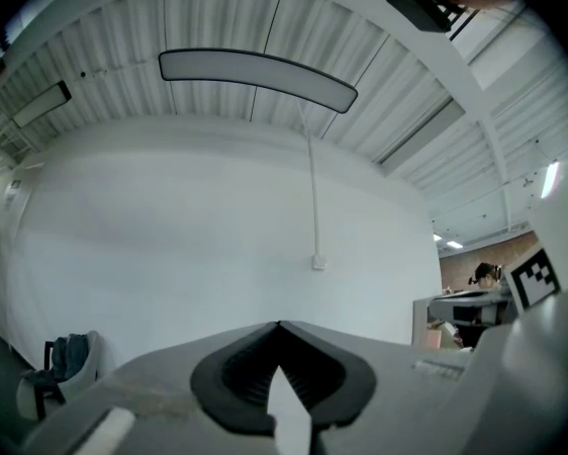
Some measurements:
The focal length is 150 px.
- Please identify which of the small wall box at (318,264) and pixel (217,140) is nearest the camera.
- The small wall box at (318,264).
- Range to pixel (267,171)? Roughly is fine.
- 1.06 m.
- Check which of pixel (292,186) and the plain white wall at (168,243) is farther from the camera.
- Pixel (292,186).
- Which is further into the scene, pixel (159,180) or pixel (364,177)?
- Pixel (364,177).
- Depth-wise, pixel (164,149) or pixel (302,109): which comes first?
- Pixel (164,149).
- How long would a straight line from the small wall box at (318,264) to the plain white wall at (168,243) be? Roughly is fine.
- 0.88 m.
